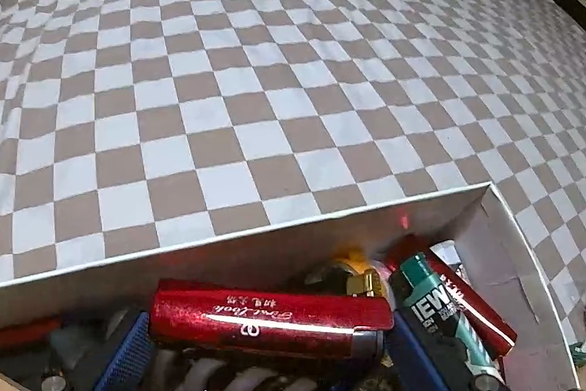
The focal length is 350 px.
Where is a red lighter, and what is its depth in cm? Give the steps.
Pixel: (271, 320)
Endpoints: (269, 357), (273, 292)
Apparent size = √((273 - 269)² + (357 - 292)²) = 65 px
Actual size ≈ 2.2 cm
Depth = focal length × actual size / apparent size = 350 × 2.2 / 65 = 11.8 cm
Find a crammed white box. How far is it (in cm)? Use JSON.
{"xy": [179, 254], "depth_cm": 11.8}
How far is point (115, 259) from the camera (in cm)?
11.1
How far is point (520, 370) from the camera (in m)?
0.137
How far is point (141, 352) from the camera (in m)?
0.101
